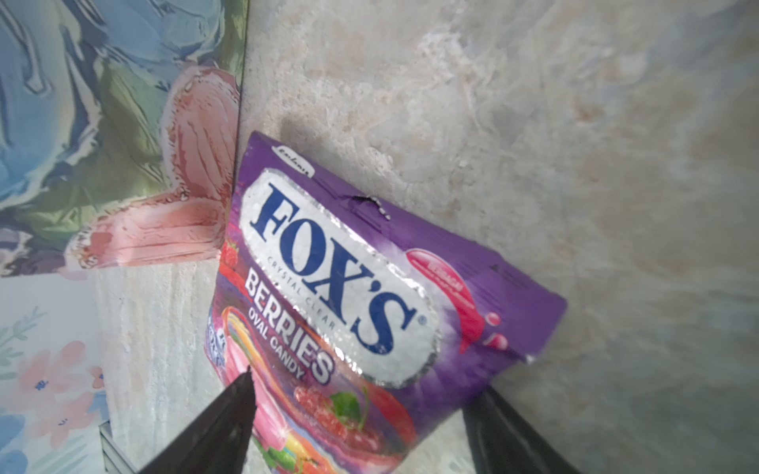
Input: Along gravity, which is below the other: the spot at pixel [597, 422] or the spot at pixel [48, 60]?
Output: the spot at pixel [597, 422]
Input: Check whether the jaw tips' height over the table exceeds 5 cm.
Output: nope
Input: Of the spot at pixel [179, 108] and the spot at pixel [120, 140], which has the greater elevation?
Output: the spot at pixel [120, 140]
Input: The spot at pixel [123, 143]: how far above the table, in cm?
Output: about 6.2 cm
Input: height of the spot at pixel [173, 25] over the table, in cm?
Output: about 4.4 cm
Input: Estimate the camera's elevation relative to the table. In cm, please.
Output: about 9.8 cm
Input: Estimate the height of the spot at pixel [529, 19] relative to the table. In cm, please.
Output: about 0.0 cm
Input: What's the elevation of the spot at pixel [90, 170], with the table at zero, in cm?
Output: about 7.1 cm
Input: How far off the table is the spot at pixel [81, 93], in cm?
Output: about 7.3 cm
